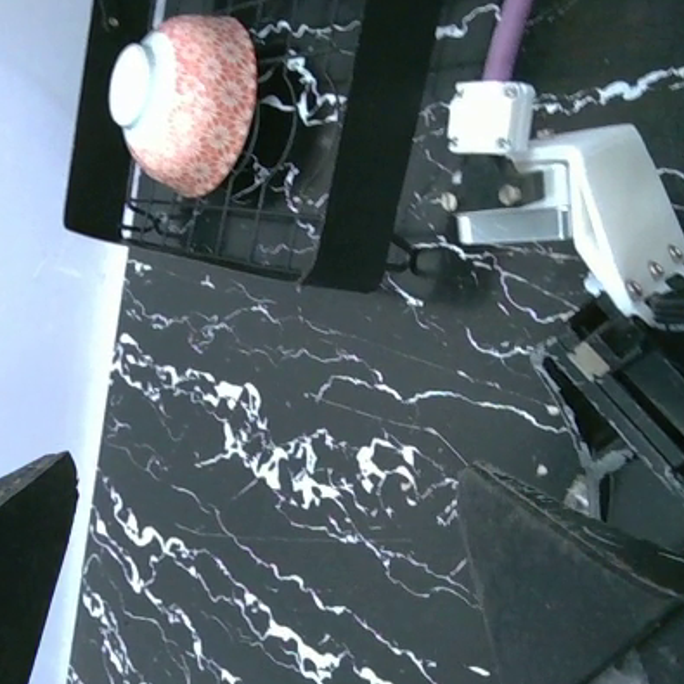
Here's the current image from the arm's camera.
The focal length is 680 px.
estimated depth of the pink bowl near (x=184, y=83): 40.1 cm
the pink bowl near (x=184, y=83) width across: 9.4 cm
